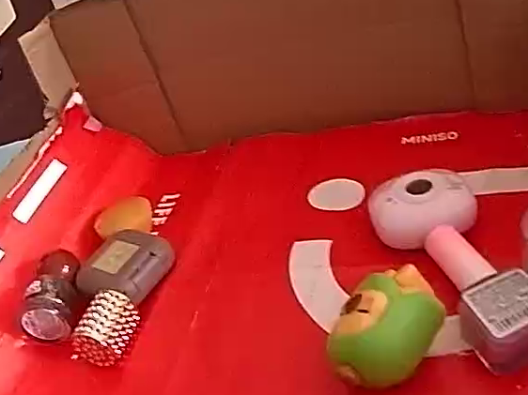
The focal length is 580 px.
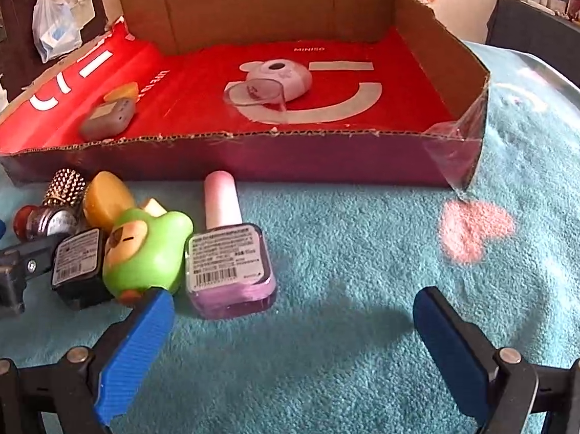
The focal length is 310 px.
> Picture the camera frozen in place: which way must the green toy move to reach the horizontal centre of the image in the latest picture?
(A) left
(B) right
(B) right
